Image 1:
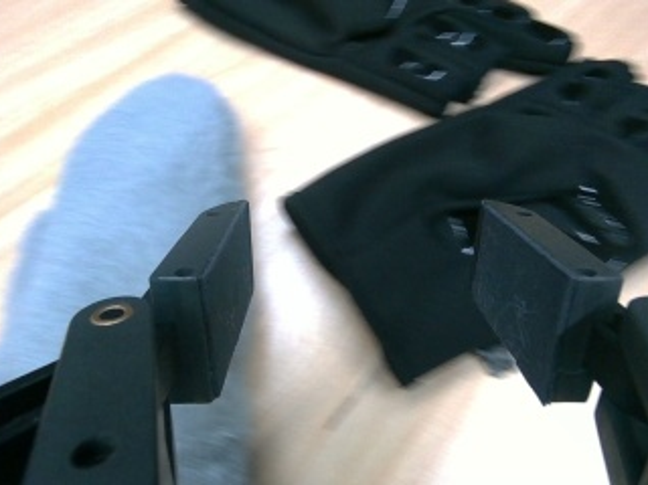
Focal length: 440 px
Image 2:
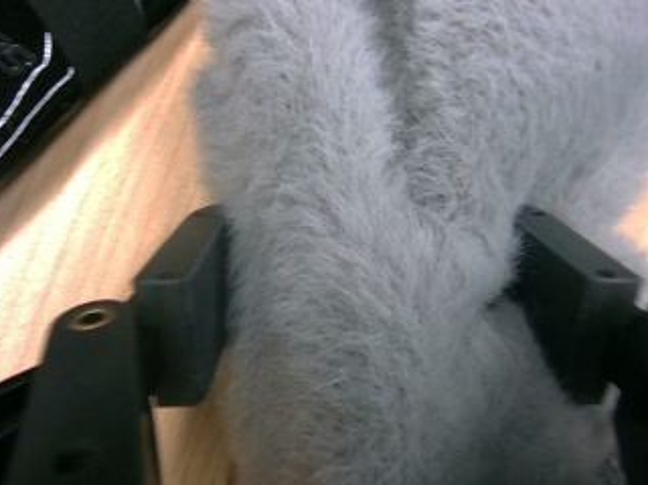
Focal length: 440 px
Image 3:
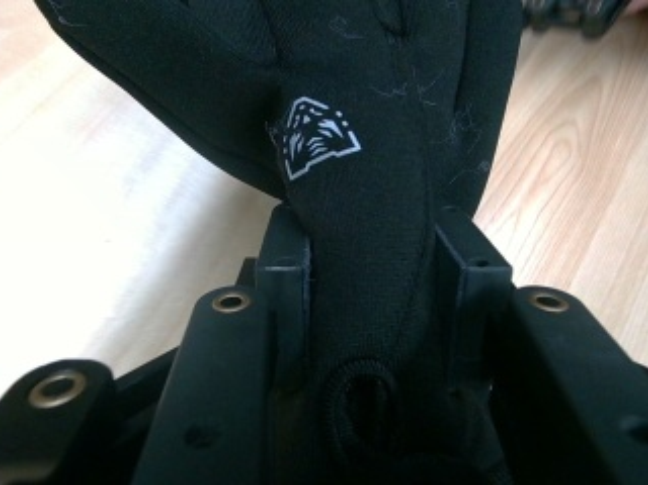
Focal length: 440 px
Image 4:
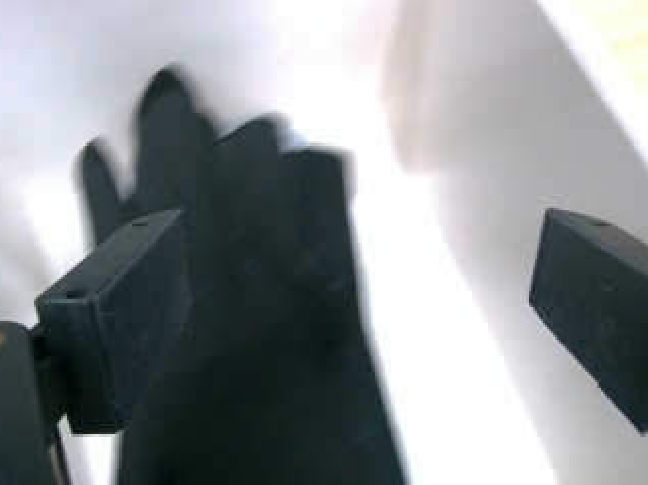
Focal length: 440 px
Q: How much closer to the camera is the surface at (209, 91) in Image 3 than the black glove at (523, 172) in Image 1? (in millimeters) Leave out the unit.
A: 81
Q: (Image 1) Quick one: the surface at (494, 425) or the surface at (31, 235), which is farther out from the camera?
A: surface at (31, 235)
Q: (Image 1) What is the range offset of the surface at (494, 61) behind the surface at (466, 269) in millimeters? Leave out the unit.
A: 53
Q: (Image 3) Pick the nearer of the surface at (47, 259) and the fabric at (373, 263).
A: fabric at (373, 263)
